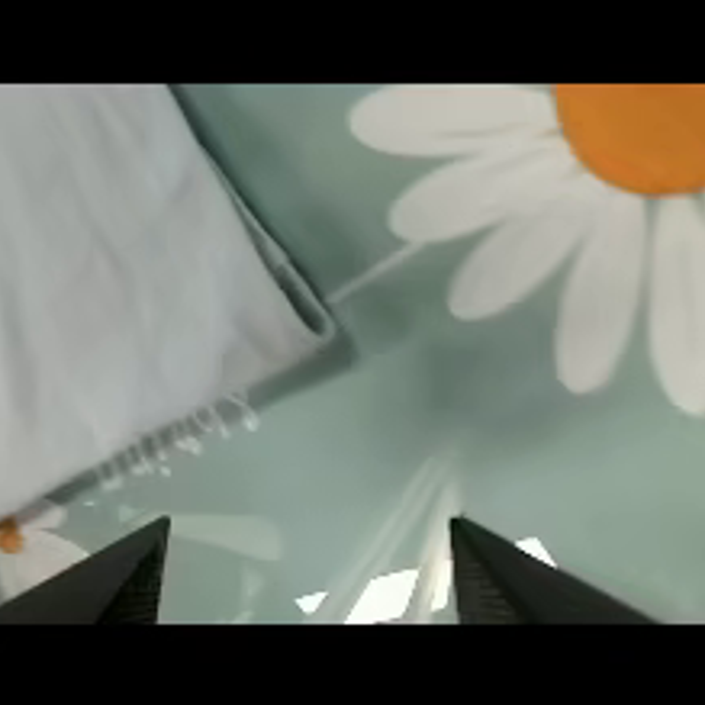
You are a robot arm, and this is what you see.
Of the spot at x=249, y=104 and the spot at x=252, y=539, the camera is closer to the spot at x=249, y=104.
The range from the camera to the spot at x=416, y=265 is 185 mm.
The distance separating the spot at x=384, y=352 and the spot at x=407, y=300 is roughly 17 mm.
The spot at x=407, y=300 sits 191 mm from the camera.
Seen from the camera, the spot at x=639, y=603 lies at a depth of 202 mm.
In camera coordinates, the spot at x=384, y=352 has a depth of 201 mm.
